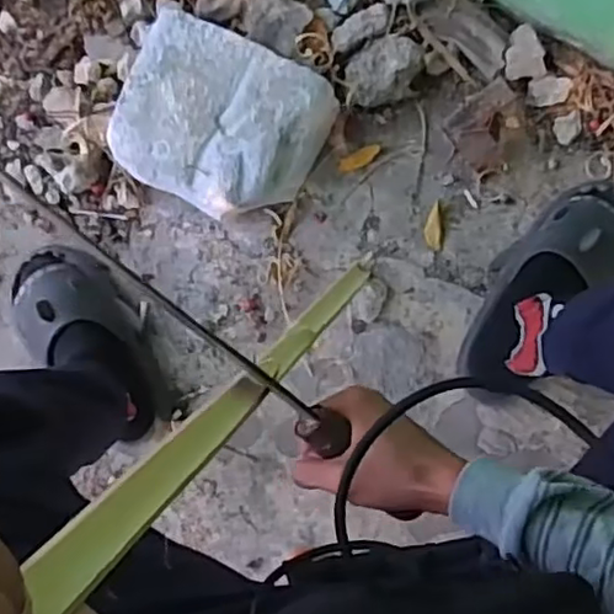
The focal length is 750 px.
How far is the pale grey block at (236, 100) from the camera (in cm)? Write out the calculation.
Edge pixels: (126, 77), (313, 166)
Physical size: about 24.7 cm
Size in pixels = sqrt((313 - 126)^2 + (166 - 77)^2) = 207 px
Depth = focal length * physical size / size in pixels = 750 * 24.7 / 207 = 89.5 cm
